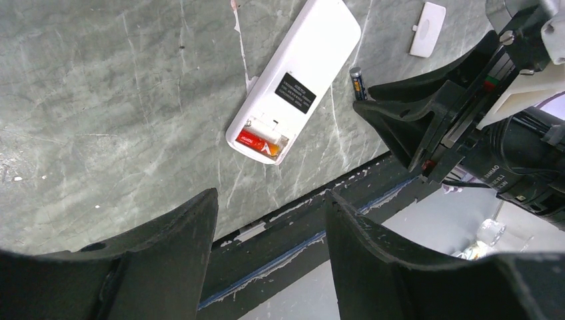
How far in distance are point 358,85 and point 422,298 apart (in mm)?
246

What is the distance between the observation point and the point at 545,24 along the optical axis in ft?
0.395

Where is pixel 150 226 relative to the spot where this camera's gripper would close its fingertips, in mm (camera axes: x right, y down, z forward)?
(-36, 3, -57)

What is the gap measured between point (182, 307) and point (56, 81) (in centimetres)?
13.8

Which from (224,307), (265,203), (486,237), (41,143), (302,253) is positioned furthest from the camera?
(486,237)

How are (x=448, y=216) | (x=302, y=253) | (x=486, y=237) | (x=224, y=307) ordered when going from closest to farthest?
(x=224, y=307), (x=302, y=253), (x=448, y=216), (x=486, y=237)

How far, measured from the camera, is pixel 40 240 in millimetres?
181

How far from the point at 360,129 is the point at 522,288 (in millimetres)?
286

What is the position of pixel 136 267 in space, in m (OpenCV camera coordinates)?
(-0.034, 0.024, 0.066)

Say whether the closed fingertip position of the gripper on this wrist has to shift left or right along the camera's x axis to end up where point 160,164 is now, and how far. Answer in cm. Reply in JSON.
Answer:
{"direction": "left", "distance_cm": 7.9}

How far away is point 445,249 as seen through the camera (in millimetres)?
668

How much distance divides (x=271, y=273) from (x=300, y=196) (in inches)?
3.83

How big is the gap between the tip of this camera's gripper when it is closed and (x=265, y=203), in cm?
13.1

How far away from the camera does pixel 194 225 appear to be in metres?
0.108

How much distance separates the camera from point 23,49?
13.9cm

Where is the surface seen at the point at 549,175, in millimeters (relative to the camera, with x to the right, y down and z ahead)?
(159, 8, 169)

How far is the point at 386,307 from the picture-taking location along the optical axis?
0.201 ft

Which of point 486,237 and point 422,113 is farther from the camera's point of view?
point 486,237

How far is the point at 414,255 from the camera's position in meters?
0.068

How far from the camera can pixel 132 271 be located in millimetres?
64

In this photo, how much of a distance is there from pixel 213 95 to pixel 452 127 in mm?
158

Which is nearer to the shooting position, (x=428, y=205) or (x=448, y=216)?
(x=428, y=205)

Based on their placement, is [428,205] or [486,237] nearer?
[428,205]

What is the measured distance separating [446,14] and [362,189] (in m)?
0.213

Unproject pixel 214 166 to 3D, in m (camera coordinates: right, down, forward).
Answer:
(-0.053, 0.004, 0.228)

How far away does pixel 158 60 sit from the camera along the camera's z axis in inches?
6.85

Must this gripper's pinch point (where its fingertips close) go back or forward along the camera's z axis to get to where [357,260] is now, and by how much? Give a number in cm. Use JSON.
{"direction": "back", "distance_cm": 6.6}
